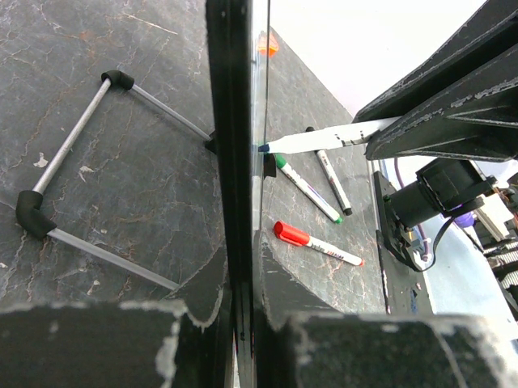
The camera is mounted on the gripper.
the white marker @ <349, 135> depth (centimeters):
16.1
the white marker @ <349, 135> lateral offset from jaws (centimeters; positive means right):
4.8
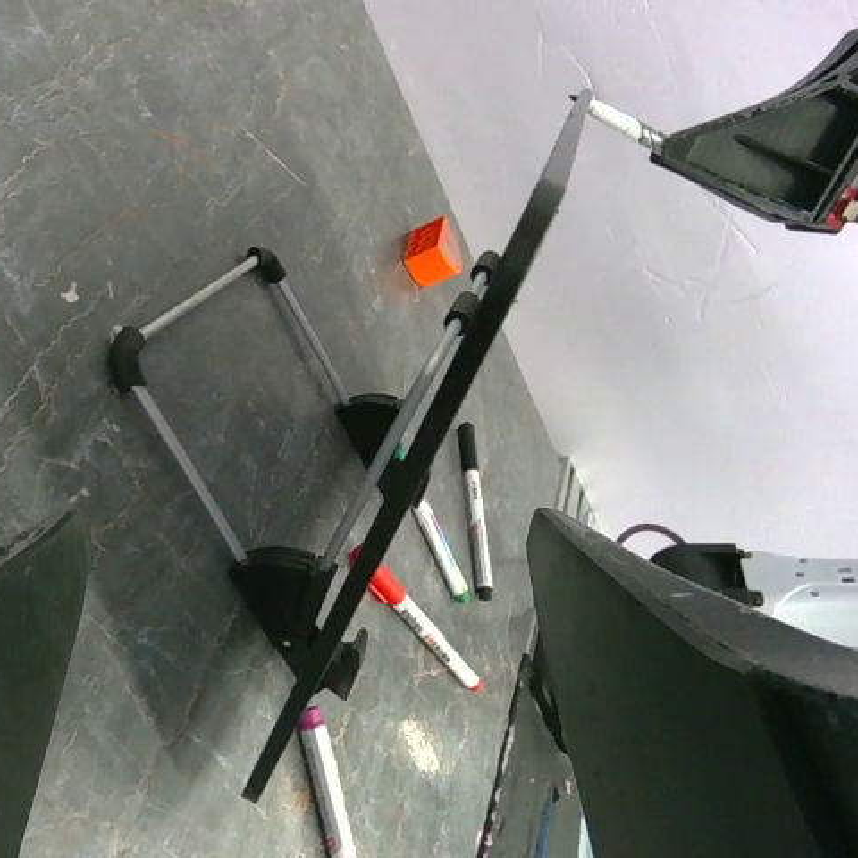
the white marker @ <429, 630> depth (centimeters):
43.3
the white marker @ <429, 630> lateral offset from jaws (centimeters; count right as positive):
6.5
